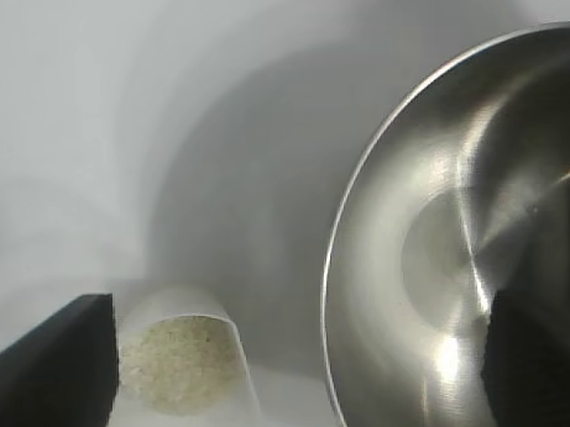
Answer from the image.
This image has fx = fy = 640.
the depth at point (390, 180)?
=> Estimated at 33.2 centimetres.
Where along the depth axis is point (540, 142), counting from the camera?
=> Point (540, 142) sits about 32.1 centimetres away.
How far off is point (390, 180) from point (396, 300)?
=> The distance is about 6.5 centimetres.
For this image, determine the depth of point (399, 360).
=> That's 33.9 centimetres.
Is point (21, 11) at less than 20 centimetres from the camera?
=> No
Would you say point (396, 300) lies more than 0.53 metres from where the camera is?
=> No
